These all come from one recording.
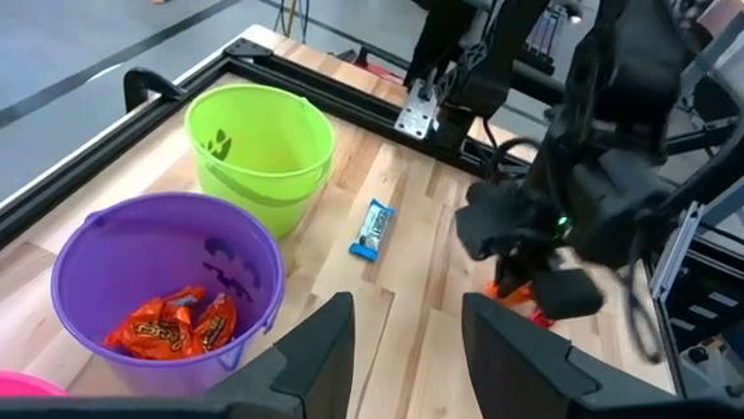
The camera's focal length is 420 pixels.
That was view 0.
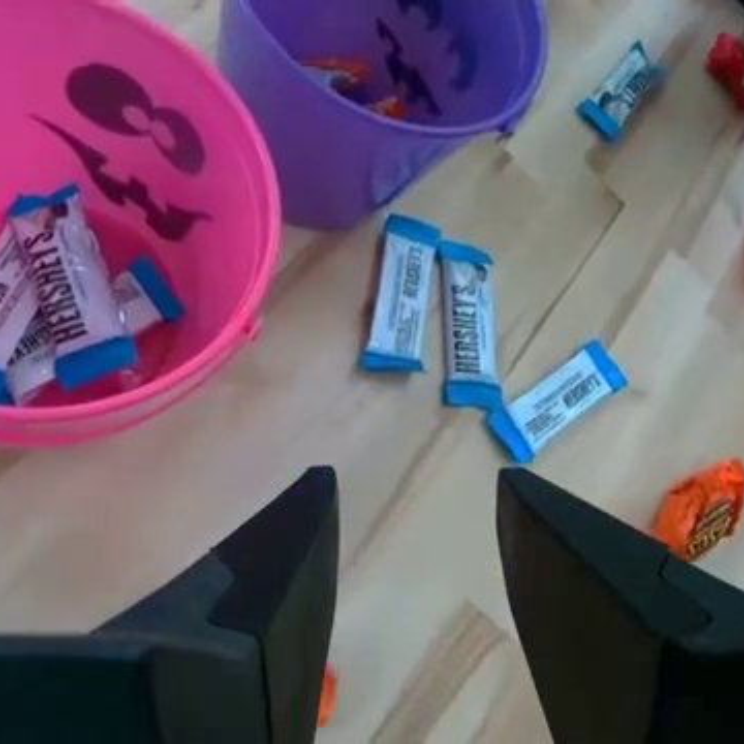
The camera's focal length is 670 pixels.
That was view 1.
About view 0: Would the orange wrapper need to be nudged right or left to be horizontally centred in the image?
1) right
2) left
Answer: 1)
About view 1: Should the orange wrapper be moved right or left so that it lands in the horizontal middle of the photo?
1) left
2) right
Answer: 1)
